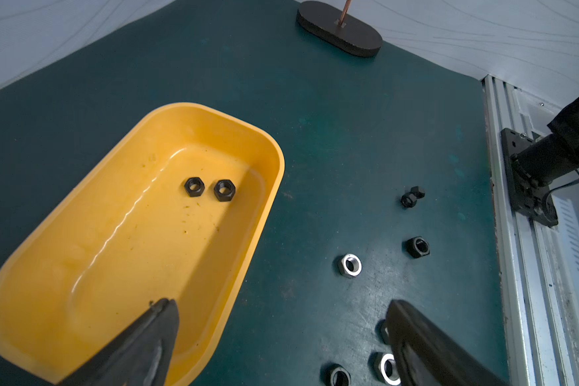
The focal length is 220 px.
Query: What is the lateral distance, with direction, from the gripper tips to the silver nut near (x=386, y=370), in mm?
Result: 105 to the right
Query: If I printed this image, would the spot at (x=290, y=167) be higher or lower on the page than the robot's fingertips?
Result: Higher.
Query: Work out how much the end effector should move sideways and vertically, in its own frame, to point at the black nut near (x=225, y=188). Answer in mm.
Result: 74 to the left, then 44 down
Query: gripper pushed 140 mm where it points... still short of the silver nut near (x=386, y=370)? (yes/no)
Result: No.
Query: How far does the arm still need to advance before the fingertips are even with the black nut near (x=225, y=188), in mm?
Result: 194
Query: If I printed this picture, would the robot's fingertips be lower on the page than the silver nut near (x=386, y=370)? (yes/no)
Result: No.
